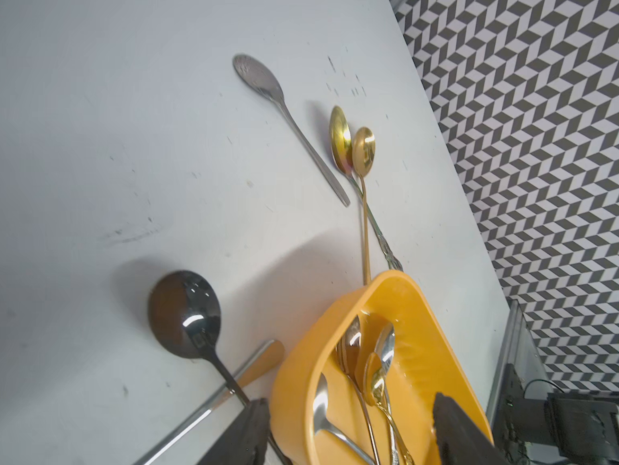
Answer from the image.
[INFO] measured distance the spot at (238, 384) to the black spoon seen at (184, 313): 6 centimetres
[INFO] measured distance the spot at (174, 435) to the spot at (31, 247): 12 centimetres
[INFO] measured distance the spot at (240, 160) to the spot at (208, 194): 5 centimetres
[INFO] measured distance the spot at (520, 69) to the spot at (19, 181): 73 centimetres
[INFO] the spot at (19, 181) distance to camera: 16 centimetres
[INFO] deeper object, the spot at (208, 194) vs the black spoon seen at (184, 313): the spot at (208, 194)
